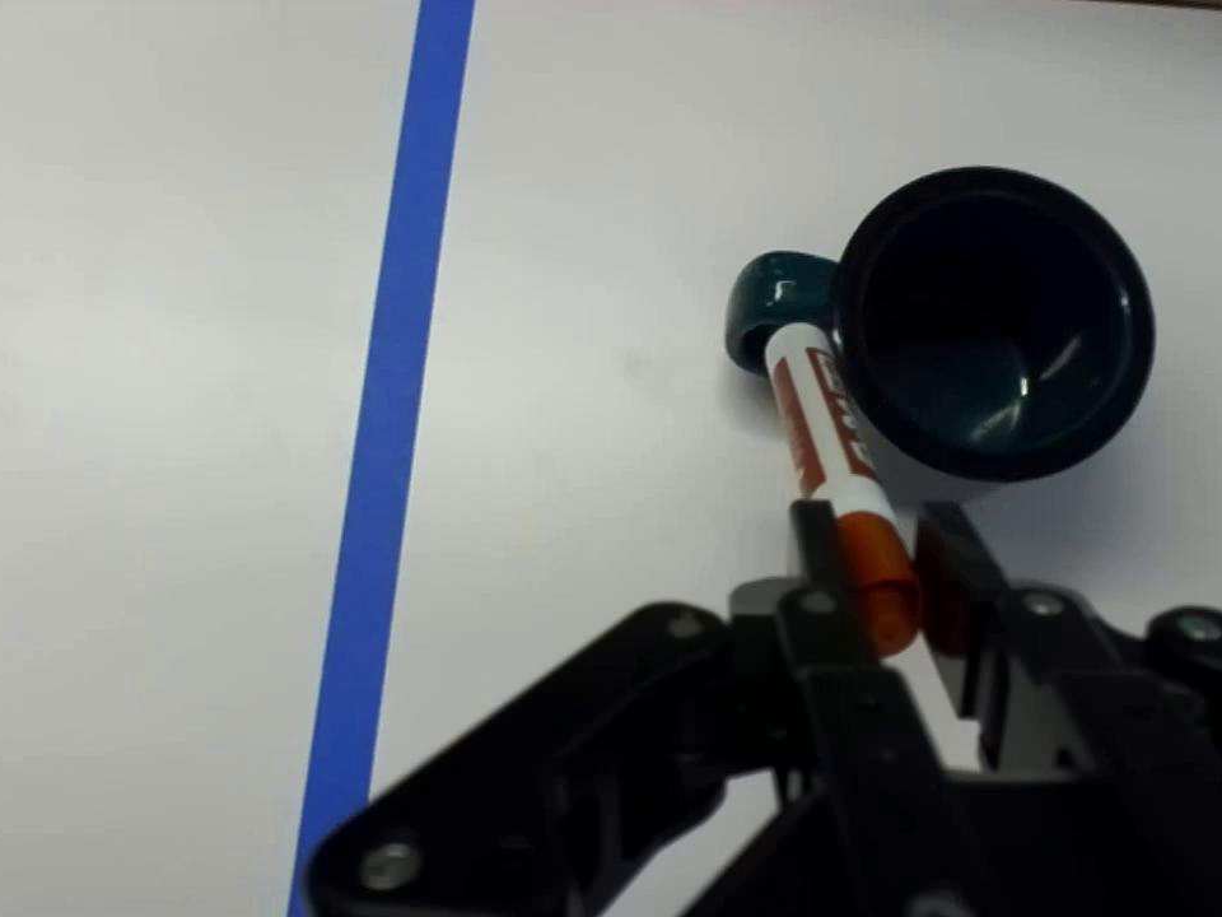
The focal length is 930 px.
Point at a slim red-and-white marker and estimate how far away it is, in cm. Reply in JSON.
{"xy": [833, 462], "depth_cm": 19.3}
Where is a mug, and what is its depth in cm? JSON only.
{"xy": [980, 307], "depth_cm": 36.8}
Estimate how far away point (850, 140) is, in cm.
40.3
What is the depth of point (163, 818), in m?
0.35
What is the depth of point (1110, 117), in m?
0.41
